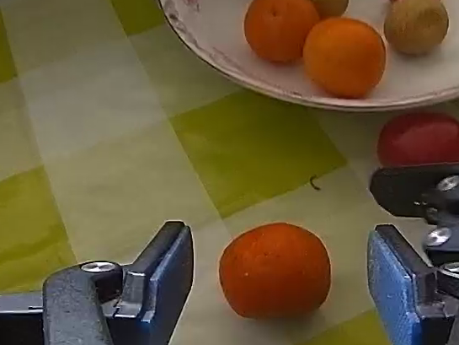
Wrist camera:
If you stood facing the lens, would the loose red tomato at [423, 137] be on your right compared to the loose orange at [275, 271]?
No.
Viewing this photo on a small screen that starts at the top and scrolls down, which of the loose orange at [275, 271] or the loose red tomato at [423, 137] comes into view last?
The loose orange.
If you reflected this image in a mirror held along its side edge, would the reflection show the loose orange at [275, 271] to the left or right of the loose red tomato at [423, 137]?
Right.
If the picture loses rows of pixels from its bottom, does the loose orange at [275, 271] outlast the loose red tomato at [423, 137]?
No.
